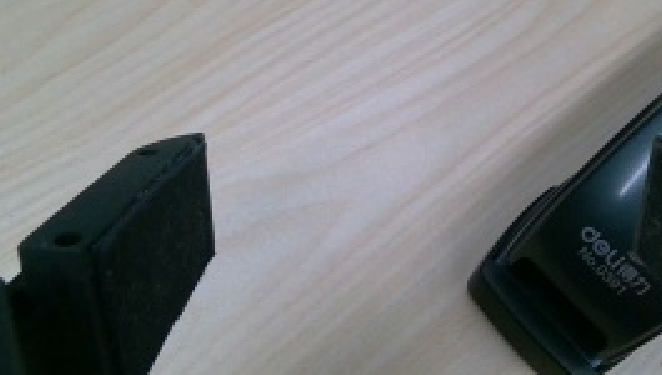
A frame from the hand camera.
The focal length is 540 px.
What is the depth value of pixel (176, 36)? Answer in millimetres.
222 millimetres.
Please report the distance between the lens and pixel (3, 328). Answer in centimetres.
Roughly 6.6 centimetres.
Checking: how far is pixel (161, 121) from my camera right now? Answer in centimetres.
About 20.5 centimetres.
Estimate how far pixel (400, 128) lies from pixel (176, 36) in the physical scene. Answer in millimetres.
I get 98 millimetres.
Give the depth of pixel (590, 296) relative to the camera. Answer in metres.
Estimated at 0.136 metres.
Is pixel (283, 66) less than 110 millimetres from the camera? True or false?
False
